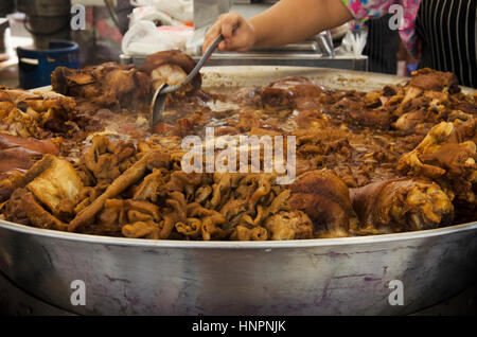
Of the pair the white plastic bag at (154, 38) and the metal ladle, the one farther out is the white plastic bag.
